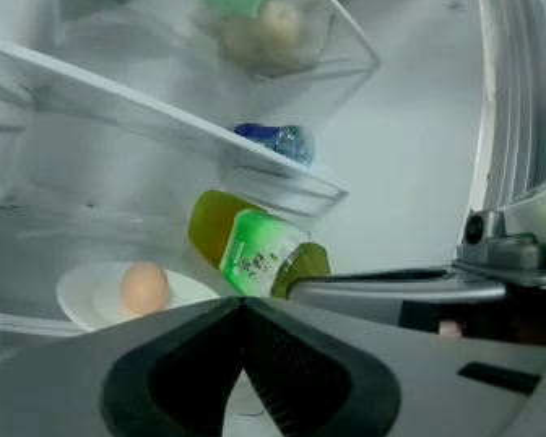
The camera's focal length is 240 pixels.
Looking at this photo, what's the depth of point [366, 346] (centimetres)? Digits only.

6.6

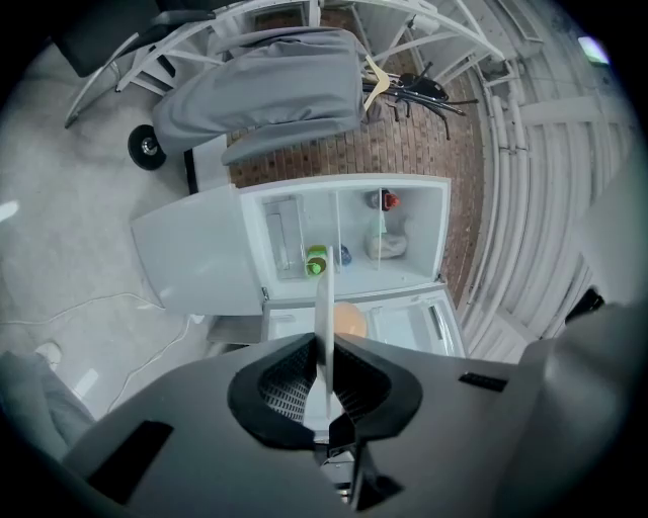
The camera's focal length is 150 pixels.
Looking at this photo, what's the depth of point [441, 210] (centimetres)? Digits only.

51.4

